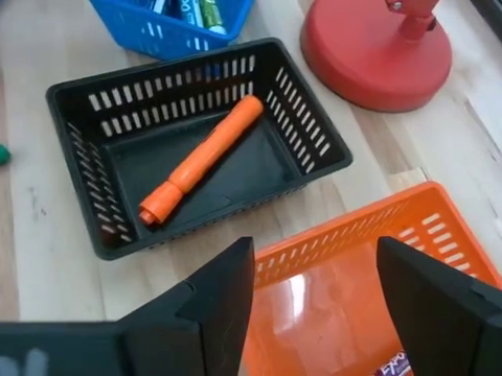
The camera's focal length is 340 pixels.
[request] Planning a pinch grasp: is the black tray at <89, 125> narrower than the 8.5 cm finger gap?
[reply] No.
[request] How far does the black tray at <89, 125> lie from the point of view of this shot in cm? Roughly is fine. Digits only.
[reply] 22
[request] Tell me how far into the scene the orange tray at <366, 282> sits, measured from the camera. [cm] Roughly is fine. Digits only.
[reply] 24
